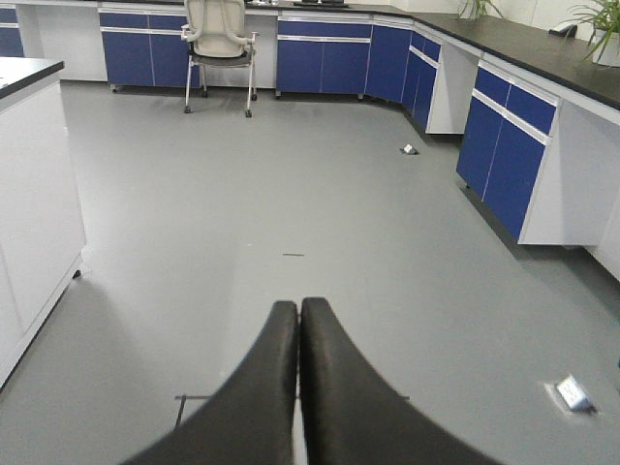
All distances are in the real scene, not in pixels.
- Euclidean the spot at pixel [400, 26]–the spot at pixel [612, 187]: 2.4 m
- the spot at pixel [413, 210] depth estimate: 2.3 m
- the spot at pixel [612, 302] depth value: 1.7 m
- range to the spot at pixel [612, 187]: 1.9 m
